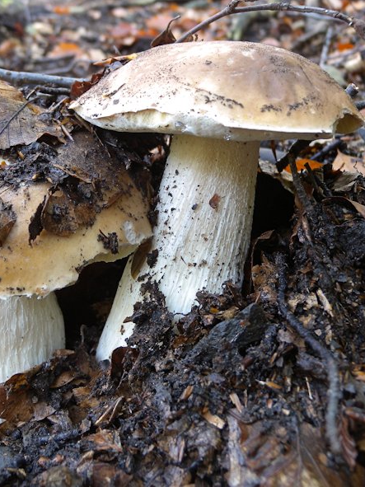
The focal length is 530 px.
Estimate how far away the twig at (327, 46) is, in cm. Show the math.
Edges: (332, 24), (321, 66)
Real span: about 6.9 cm
Span in the image = sqrt((332 - 321)^2 + (66 - 24)^2) = 43 px
Depth = focal length * real span / span in the image = 530 * 6.9 / 43 = 85.0 cm
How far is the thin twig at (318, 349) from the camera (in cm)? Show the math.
Edges: (277, 257), (338, 426)
Real span: about 9.8 cm
Span in the image = sqrt((338 - 277)^2 + (426 - 257)^2) = 180 px
Depth = focal length * real span / span in the image = 530 * 9.8 / 180 = 28.9 cm
